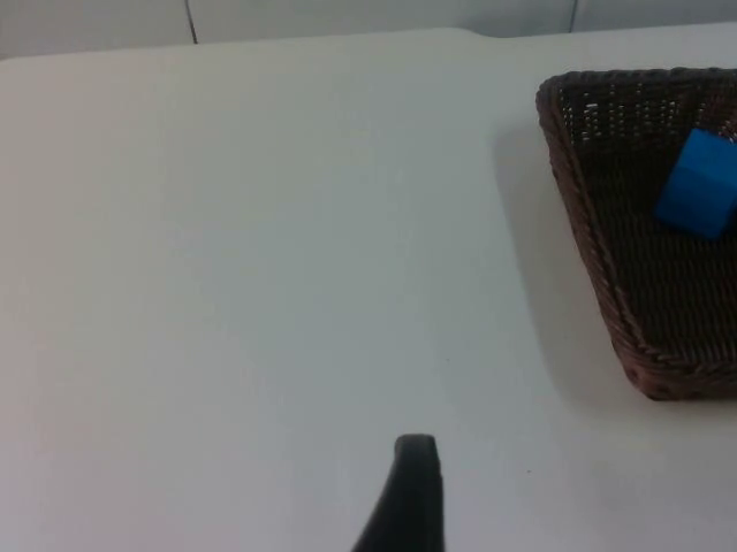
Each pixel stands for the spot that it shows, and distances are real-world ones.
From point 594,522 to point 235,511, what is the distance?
0.672ft

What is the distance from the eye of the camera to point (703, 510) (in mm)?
409

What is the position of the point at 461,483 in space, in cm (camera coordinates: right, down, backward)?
(5.2, 11.5, -41.9)

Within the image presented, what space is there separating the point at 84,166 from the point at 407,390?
0.35 meters

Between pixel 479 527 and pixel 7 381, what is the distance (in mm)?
315

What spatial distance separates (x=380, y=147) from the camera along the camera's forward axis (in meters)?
0.62

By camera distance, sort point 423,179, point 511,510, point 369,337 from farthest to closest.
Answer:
point 423,179, point 369,337, point 511,510

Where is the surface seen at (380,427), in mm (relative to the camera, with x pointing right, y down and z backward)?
(5, 87, -443)

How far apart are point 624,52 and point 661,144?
0.17 metres

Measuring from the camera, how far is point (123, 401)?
456 millimetres

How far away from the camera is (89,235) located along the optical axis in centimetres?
55.2

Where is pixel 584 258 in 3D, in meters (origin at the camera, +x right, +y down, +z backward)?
(0.138, -0.020, -0.463)

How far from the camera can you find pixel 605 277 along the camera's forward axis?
0.43m

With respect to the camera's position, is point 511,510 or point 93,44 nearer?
point 511,510

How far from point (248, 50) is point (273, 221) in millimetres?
253

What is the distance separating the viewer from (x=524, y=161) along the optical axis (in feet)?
2.00

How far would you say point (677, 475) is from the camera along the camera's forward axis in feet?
1.39

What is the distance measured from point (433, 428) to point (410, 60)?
41.5 cm

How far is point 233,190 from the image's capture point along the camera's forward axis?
0.58 metres

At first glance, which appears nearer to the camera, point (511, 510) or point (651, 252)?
point (511, 510)

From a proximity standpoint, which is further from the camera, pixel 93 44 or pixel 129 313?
pixel 93 44

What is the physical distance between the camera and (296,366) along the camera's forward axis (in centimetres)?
47.2

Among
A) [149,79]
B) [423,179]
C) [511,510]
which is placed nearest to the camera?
[511,510]
